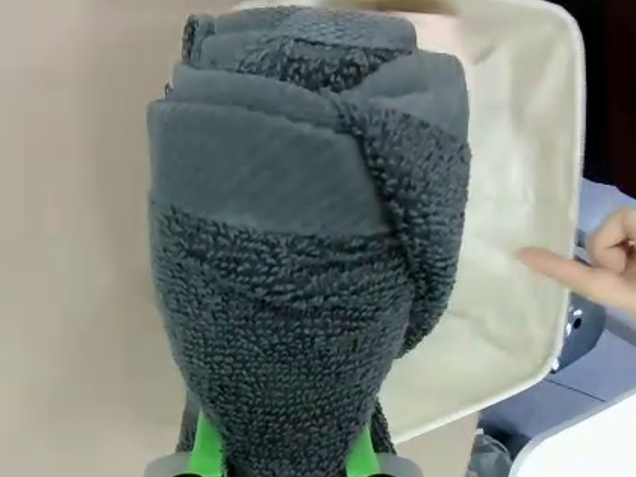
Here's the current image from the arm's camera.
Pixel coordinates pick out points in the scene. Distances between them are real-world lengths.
Q1. If I drew a straight line from the spot at pixel x=385, y=338 to the spot at pixel x=482, y=44, how long would it be? Don't use digits.
A1. Fifteen inches.

Q2. Find which of the spot at pixel x=482, y=44 and the grey towel at x=314, y=299 lies farther from the camera.
A2. The spot at pixel x=482, y=44.

Q3. The spot at pixel x=203, y=371 or the spot at pixel x=511, y=252, farther from camera?
A3. The spot at pixel x=511, y=252.

Q4. Which one is farther, camera-wise: the spot at pixel x=532, y=321 or the spot at pixel x=190, y=191?
A4. The spot at pixel x=532, y=321.

Q5. Range to the spot at pixel x=385, y=338? Don't use digits.
A5. Four inches.

Q6. Is the spot at pixel x=344, y=349 at less than 9.2 inches from the camera?
A6. Yes.

Q7. For the log: distance between the grey towel at x=314, y=299 and the spot at pixel x=190, y=191? Don't use digits.
A7. One inch.

Q8. How far is it from the spot at pixel x=203, y=371 over to the spot at pixel x=511, y=252? Don't use digits.
A8. Fifteen inches.

